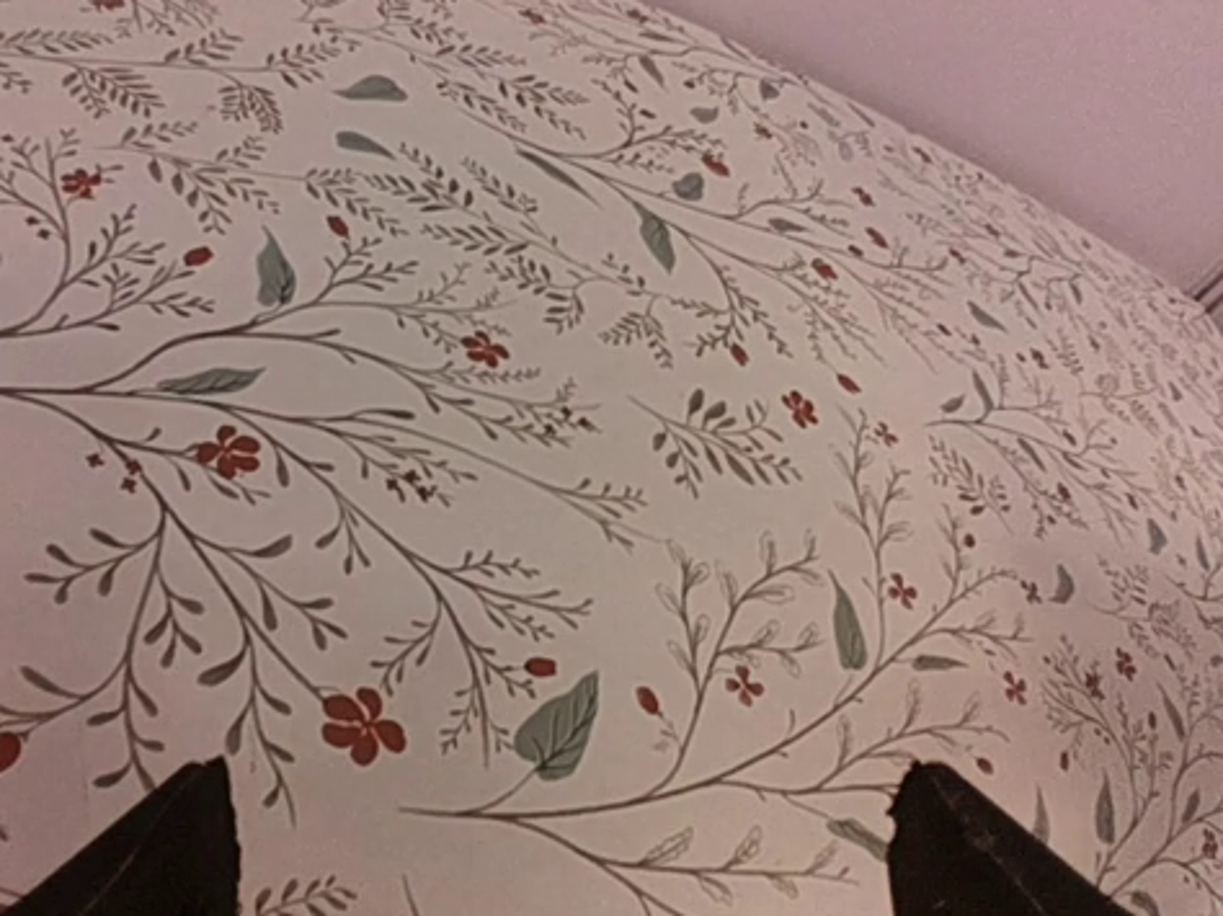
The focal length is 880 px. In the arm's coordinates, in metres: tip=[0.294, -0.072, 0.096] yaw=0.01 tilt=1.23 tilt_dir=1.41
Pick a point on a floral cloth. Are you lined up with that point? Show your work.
Floral cloth: at (331, 352)
Spot straight below the gripper: (366, 902)
Error right in the image ~ -0.029 m
Error up in the image ~ 0.144 m
Image right, in the arm's axes = (cos(yaw), sin(yaw)) = (cos(0.01), sin(0.01)) = (1.000, 0.010)
Image up, in the arm's axes = (-sin(yaw), cos(yaw)) = (-0.010, 1.000)
Move = error right * image right + error up * image up = -0.029 * (1.000, 0.010) + 0.144 * (-0.010, 1.000) = (-0.030, 0.144) m
New position = tip + move = (0.294, -0.072) + (-0.030, 0.144) = (0.264, 0.072) m
Length of the move = sqrt((-0.030)**2 + 0.144**2) = 0.147 m
Lined up (within 0.02 m)? 0.147 >= 0.02, so no
